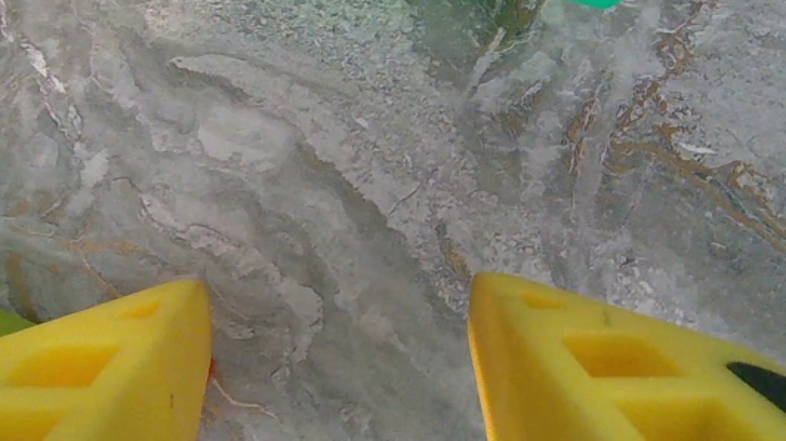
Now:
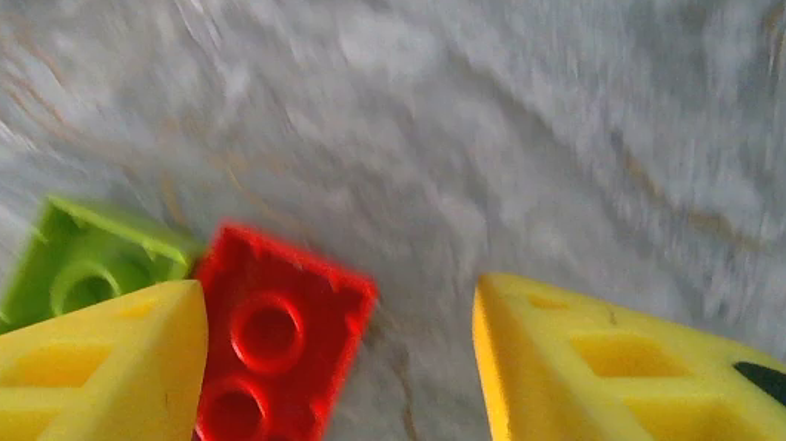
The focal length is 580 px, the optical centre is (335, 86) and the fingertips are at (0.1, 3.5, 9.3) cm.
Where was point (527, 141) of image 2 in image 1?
[363, 229]
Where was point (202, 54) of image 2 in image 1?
[60, 135]
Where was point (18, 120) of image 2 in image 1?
out of view
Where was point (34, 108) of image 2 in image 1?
out of view
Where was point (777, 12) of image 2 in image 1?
[579, 122]
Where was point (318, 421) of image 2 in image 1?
out of view
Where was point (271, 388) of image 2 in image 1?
out of view
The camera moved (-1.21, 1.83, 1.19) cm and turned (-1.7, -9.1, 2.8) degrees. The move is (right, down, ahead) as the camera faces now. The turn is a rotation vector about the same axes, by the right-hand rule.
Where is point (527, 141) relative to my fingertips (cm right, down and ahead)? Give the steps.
Same point in image 1: (363, 229)
Lens distortion: small
Corrected for the turn = (363, 229) rotated by (1.7, 9.1, -2.8) degrees = (463, 210)
Disparity in y = 210 − 141 = 69 px
Pixels from centre = 210 − 86 = 124 px
Depth = (focal length × move down − pixels from centre × move ahead) ÷ disparity = (580 × 1.83 − 124 × 1.19) ÷ 69 = (1061.4 − 147.56) ÷ 69 = 913.84 ÷ 69 = 13.2 cm
Right of the camera = (x − centre x) × depth ÷ focal length = (527 − 335) × 13.2 ÷ 580 = 4.4 cm
Down from the camera = (y − centre y) × depth ÷ focal length = (141 − 86) × 13.2 ÷ 580 = 1.3 cm
From the fingertips = (right, down, depth) − fingertips = (4.4, 1.3, 13.2) − (0.1, 3.5, 9.3) = (4.3, -2.2, 3.9) cm
Would closing now pinch that exact spot? no
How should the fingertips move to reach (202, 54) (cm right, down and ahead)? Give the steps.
Same point in image 1: (60, 135)
Lens distortion: small
Corrected for the turn = (60, 135) rotated by (1.7, 9.1, -2.8) degrees = (168, 126)
Disparity in y = 126 − 54 = 72 px
Pixels from centre = 126 − 86 = 40 px
Depth = (focal length × move down − pixels from centre × move ahead) ÷ disparity = (580 × 1.83 − 40 × 1.19) ÷ 72 = (1061.4 − 47.6) ÷ 72 = 1013.8 ÷ 72 = 14.1 cm
Right of the camera = (x − centre x) × depth ÷ focal length = (202 − 335) × 14.1 ÷ 580 = -3.2 cm
Down from the camera = (y − centre y) × depth ÷ focal length = (54 − 86) × 14.1 ÷ 580 = -0.8 cm
From the fingertips = (right, down, depth) − fingertips = (-3.2, -0.8, 14.1) − (0.1, 3.5, 9.3) = (-3.3, -4.3, 4.8) cm
Would closing now pinch that exact spot? no
